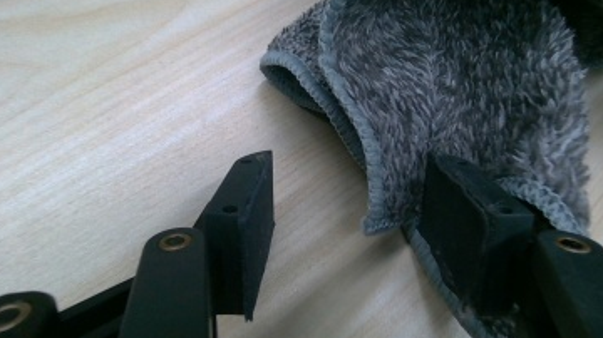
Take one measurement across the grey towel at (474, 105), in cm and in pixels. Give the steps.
True size ≈ 8.5 cm
Opposite edges: (300, 17), (583, 161)
Apparent size = √((583 − 300)² + (161 − 17)²) = 318 px
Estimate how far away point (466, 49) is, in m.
0.12
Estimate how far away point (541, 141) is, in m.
0.10
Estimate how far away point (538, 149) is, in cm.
9.8
